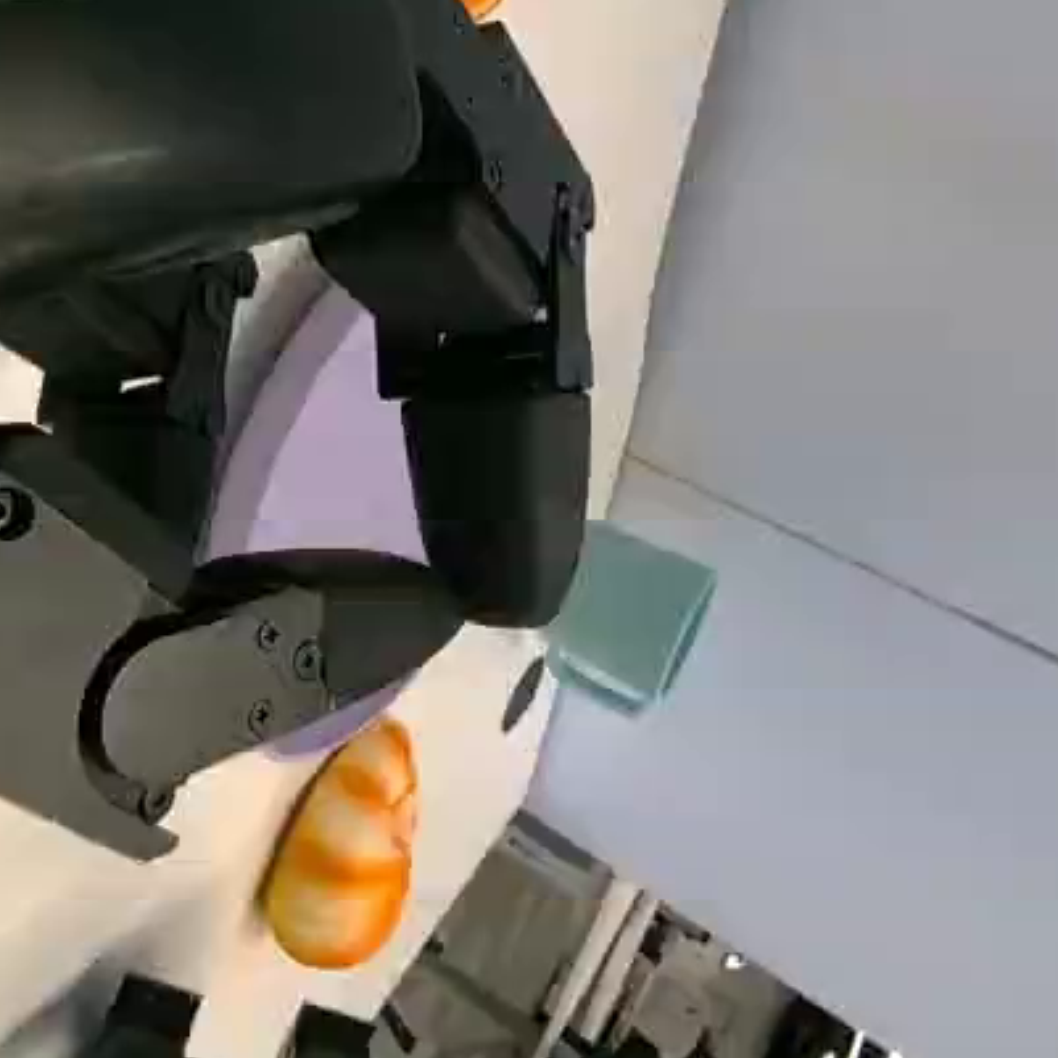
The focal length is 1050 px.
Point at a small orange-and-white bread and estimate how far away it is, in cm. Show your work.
Position in the image: (336, 885)
Endpoints: (307, 965), (400, 724)
Size in the image = sqrt((400 - 307)**2 + (965 - 724)**2) = 258 px
Actual size ~ 9.9 cm
Depth = focal length * actual size / size in the image = 1050 * 9.9 / 258 = 40.3 cm
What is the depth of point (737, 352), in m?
0.544
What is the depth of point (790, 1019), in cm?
333.7
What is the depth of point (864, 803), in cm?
60.8
